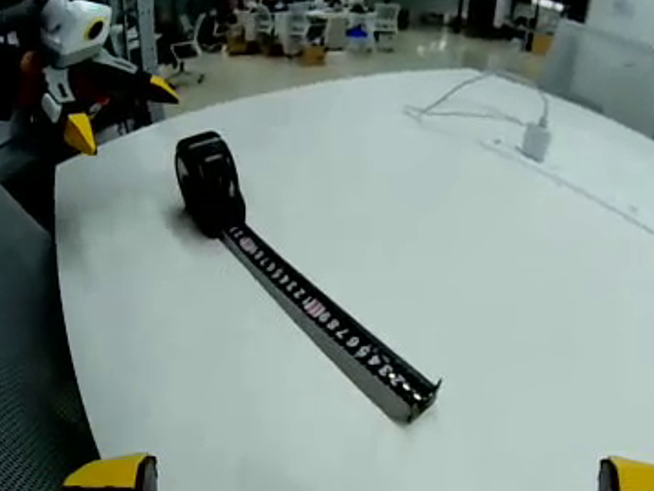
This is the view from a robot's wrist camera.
- the point at <488, 418> depth from viewpoint: 197 millimetres.
- the point at <202, 422> depth from viewpoint: 201 millimetres.
- closer to camera (the point at <167, 163> vs the point at <218, 66>): The point at <167, 163>.
- viewer distance to the point at <323, 215>: 368 millimetres.
- the point at <259, 156> camera depth: 480 millimetres.
- the point at <653, 215> observed depth: 396 millimetres.
